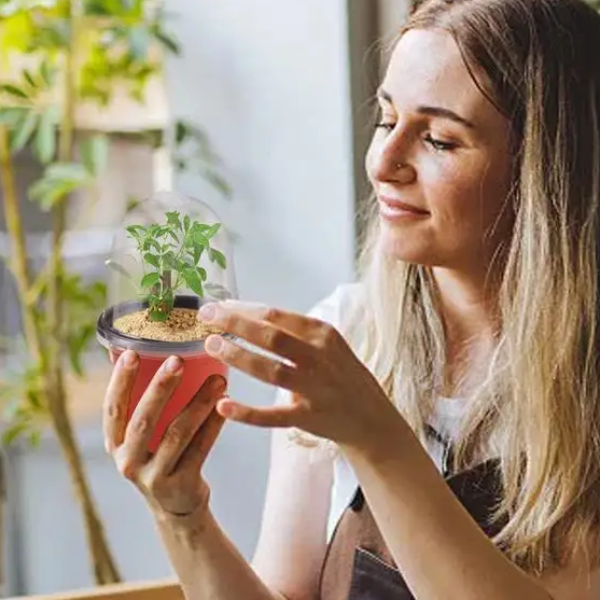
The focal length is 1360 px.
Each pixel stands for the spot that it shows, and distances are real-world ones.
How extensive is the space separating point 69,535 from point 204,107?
76 cm

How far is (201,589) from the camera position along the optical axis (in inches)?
50.8

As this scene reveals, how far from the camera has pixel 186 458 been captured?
1.11 m

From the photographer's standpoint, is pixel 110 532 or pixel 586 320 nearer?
pixel 586 320

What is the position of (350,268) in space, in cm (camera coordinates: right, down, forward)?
(7, -4, 184)

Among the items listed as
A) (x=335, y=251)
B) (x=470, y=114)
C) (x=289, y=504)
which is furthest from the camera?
(x=335, y=251)

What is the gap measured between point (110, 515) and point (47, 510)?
0.38 feet

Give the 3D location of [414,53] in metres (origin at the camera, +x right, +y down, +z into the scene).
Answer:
(0.10, -0.23, 1.25)

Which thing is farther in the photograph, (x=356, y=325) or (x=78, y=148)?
(x=78, y=148)

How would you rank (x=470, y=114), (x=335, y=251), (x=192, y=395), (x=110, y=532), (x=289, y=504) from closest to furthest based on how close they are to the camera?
(x=192, y=395) → (x=470, y=114) → (x=289, y=504) → (x=335, y=251) → (x=110, y=532)

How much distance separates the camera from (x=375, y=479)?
1.05 meters

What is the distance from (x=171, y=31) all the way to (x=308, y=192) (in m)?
0.35

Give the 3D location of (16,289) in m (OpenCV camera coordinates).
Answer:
(-0.44, -0.02, 2.11)

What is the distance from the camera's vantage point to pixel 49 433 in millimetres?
2224

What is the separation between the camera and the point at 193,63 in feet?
6.55

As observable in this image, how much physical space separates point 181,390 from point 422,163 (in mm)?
337

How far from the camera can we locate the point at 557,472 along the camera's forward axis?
125 cm

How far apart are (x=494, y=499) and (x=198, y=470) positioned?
0.32 metres

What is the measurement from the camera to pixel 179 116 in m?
2.02

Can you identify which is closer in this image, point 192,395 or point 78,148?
point 192,395

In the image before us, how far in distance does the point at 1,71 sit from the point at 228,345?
1.29m

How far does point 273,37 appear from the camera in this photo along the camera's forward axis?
189 cm

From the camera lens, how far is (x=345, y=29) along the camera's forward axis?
5.94 feet
